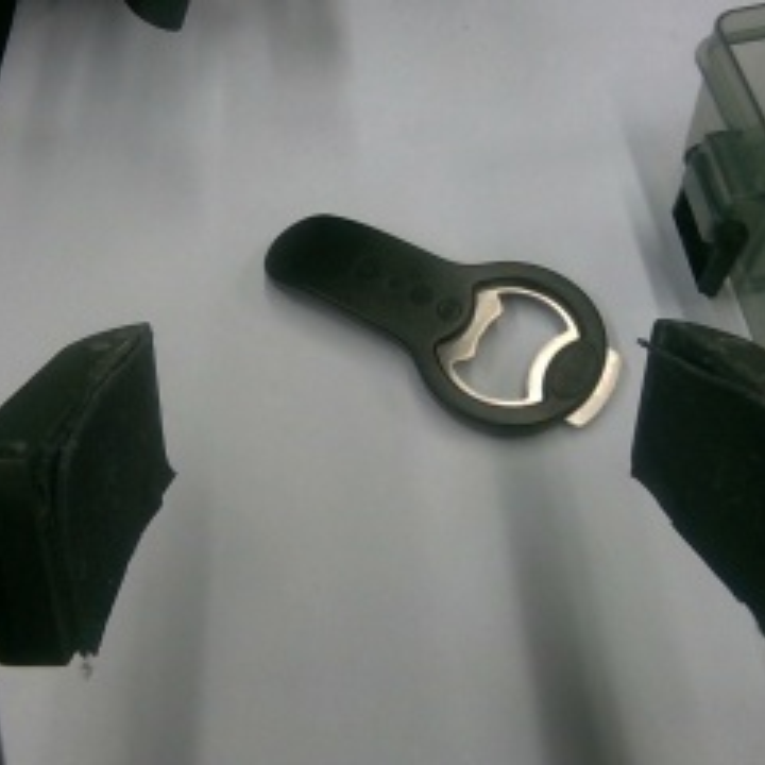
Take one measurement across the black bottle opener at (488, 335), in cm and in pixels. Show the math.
Physical size ≈ 9.7 cm
Endpoints: (286, 233), (608, 395)
Size in pixels = sqrt((608 - 286)^2 + (395 - 233)^2) = 360 px
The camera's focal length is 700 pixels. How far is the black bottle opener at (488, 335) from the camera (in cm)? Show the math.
Depth = focal length * physical size / size in pixels = 700 * 9.7 / 360 = 18.9 cm
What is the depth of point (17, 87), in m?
0.28
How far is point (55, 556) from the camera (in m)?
0.07
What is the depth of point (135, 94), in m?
0.26
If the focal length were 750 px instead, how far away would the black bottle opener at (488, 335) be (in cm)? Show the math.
Depth = focal length * physical size / size in pixels = 750 * 9.7 / 360 = 20.2 cm
